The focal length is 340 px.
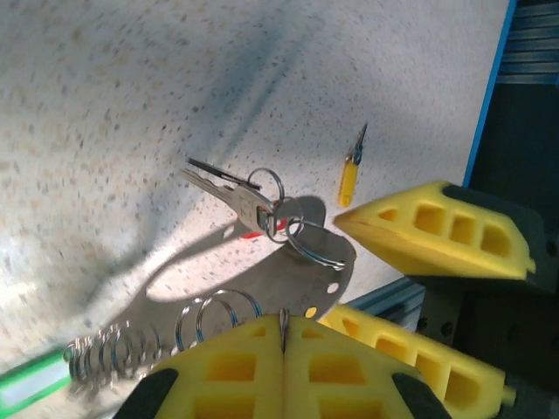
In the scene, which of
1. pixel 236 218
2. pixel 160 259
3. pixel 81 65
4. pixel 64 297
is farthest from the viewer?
pixel 236 218

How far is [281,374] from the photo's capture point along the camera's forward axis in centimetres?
6.3

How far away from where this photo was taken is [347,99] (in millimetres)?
306

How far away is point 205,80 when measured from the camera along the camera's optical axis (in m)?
0.204

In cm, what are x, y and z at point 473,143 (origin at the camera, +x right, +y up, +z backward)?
(35.6, 12.0, -61.7)

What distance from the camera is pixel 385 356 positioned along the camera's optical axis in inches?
2.69

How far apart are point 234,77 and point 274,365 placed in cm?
19.2

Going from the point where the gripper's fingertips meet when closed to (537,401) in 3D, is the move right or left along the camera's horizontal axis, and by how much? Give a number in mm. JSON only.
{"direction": "right", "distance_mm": 78}

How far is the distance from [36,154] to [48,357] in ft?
0.354

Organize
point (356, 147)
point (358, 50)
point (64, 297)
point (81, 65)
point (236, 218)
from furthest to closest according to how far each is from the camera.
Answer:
1. point (356, 147)
2. point (358, 50)
3. point (236, 218)
4. point (64, 297)
5. point (81, 65)

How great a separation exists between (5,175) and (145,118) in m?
0.069

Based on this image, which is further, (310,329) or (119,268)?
(119,268)

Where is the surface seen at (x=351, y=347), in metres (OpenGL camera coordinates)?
(0.015, -0.029, -0.072)

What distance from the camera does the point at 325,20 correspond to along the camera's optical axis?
0.261m

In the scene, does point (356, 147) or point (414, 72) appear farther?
point (414, 72)

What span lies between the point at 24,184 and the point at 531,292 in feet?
0.707

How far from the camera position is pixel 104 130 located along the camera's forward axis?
0.562 feet

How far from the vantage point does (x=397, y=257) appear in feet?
0.455

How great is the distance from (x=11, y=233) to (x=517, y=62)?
74.3cm

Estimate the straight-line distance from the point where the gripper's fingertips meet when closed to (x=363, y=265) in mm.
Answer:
332

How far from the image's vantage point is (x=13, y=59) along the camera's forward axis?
14.0 cm

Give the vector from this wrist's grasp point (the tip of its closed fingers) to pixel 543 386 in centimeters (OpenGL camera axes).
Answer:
(8.6, -2.4, -1.8)

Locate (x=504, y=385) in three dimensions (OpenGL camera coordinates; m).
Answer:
(0.070, -0.055, -0.105)

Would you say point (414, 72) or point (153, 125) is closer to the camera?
point (153, 125)

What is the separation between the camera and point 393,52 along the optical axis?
339 mm

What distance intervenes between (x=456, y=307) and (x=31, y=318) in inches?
8.07

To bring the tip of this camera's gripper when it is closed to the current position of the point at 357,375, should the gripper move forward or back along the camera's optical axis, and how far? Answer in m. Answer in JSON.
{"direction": "back", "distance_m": 0.027}
